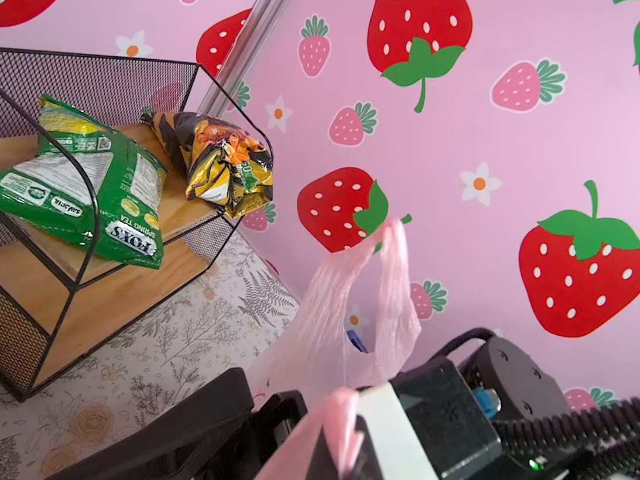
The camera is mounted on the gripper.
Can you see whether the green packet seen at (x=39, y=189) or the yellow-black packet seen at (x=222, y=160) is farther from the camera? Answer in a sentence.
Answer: Of the green packet seen at (x=39, y=189) and the yellow-black packet seen at (x=222, y=160), the more distant from the viewpoint is the yellow-black packet.
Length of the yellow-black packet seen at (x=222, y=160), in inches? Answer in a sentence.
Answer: The overall length of the yellow-black packet seen at (x=222, y=160) works out to 5.8 inches.
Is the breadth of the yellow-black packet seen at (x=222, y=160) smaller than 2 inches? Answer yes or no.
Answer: no
